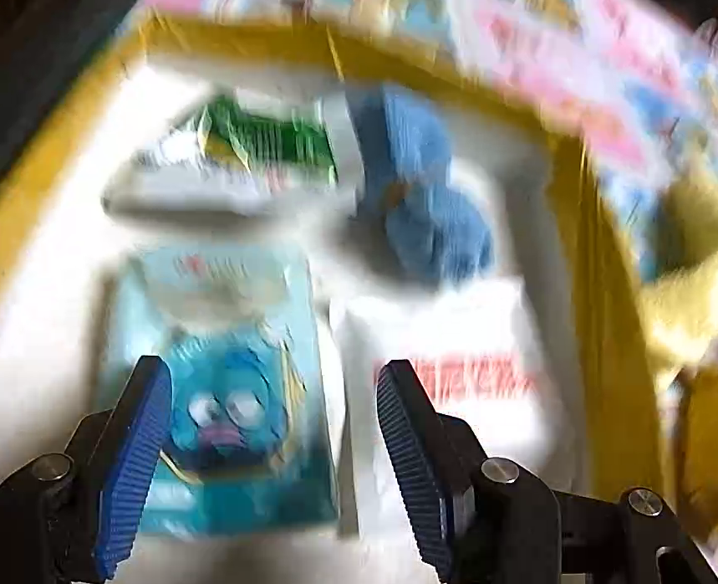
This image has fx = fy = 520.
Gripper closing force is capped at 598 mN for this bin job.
Q: Who's farther from the camera here, pixel x=61, y=460 or pixel x=231, y=127? Use a full sentence.
A: Of pixel x=61, y=460 and pixel x=231, y=127, the one sitting further away is pixel x=231, y=127.
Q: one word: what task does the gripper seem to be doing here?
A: Picking
Q: Hey, which is nearer the camera, pixel x=306, y=338 or the blue cloth at x=420, y=197? Use a full sentence.
A: Depth-wise, of pixel x=306, y=338 and the blue cloth at x=420, y=197, the nearer is pixel x=306, y=338.
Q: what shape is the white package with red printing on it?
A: It's roughly rectangular.
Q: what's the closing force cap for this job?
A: 598 mN
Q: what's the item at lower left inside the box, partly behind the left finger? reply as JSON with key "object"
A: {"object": "teal package with a blue cartoon character face on it"}
Q: From where this photo was taken, how far away is pixel x=355, y=470? Tell me briefly.
A: The distance from the camera to pixel x=355, y=470 is 141 millimeters.
Q: how much behind the green-and-white packet at x=228, y=153 is the point at x=705, y=272
Use a full sentence.
A: The additional distance from the camera to the point at x=705, y=272, beyond the green-and-white packet at x=228, y=153, is 47 millimeters.
